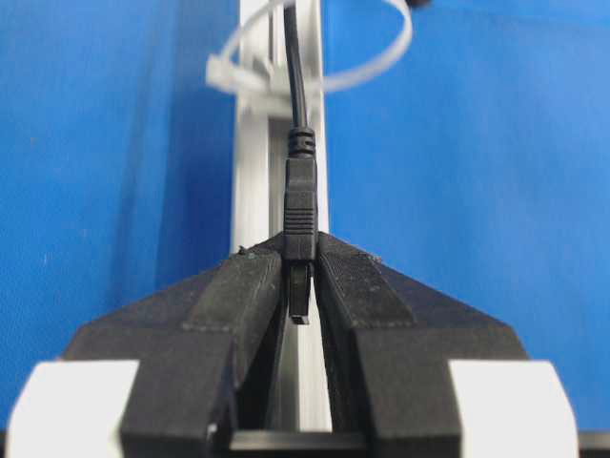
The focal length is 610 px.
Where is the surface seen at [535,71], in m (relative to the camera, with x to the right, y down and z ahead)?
(0.102, -0.065, 0.257)

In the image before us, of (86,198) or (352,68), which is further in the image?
(352,68)

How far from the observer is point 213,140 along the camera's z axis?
0.218 m

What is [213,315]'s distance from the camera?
8.2 cm

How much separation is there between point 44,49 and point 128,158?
5.6cm

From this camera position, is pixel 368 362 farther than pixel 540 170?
No

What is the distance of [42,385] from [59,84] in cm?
17.5

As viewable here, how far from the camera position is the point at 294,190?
0.146m

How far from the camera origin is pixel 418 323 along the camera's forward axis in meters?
0.077

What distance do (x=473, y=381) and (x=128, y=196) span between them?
15.9cm

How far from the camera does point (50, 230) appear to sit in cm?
19.4

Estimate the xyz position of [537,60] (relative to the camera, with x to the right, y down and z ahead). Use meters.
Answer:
(0.104, -0.070, 0.260)

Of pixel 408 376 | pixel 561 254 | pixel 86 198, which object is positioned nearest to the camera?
pixel 408 376

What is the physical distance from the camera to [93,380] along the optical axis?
0.066 m

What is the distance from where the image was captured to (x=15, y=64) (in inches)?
8.56

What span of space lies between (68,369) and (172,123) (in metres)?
0.160

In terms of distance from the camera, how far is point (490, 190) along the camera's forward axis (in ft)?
0.747
